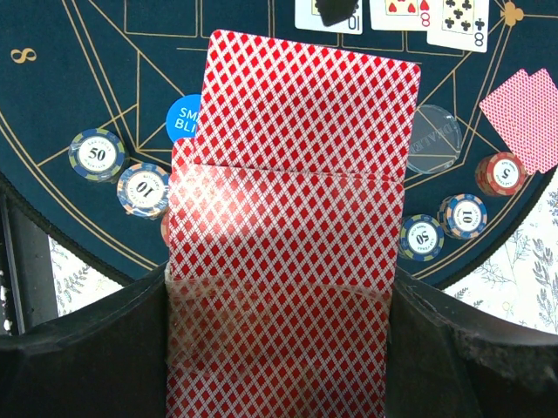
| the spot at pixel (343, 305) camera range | 107 millimeters |
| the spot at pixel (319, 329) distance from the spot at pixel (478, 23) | 400 millimeters |
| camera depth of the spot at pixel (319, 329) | 74 millimeters |
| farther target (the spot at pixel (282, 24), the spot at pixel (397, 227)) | the spot at pixel (282, 24) |
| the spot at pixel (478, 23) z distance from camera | 364 millimeters |
